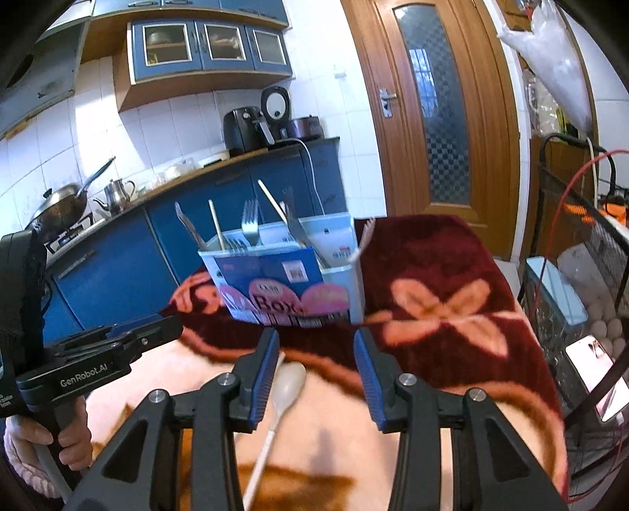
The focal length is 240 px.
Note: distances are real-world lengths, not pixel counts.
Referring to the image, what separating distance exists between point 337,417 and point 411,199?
143.2 centimetres

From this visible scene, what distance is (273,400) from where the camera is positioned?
203 millimetres

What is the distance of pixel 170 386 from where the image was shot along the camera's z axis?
23.2cm

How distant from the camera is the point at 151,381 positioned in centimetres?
24.1

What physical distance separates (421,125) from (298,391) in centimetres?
140.9

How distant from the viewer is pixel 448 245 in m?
0.36

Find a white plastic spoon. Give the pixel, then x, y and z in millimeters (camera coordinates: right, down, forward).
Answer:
(286, 386), at (-27, 108, 211)

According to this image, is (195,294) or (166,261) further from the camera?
(166,261)

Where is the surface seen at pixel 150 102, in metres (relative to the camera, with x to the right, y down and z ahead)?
(-0.882, -0.912, 0.814)

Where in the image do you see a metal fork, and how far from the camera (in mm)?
[250, 221], 306 mm

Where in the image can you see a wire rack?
(581, 275)

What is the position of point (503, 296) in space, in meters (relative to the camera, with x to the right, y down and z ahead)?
(0.248, 0.031, 0.246)

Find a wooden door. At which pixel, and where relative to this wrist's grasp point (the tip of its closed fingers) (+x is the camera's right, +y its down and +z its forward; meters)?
[436, 117], offset (0.666, -0.888, 0.866)

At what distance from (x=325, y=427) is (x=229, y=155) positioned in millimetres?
1327

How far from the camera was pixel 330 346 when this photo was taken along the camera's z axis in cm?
25.0

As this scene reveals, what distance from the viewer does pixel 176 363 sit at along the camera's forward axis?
0.26 meters

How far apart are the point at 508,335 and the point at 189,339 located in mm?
404

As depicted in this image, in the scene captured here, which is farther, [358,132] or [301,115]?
[301,115]

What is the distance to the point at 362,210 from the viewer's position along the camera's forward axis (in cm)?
162.0

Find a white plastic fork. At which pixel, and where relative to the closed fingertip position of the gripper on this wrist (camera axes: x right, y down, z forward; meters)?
(367, 233), offset (0.046, -0.072, 0.082)

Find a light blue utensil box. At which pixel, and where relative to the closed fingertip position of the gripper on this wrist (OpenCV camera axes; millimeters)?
(291,283), offset (-26, -26, 117)

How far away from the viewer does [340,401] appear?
19.1 cm

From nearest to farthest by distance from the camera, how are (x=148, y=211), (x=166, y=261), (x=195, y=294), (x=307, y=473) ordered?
(x=307, y=473), (x=195, y=294), (x=148, y=211), (x=166, y=261)
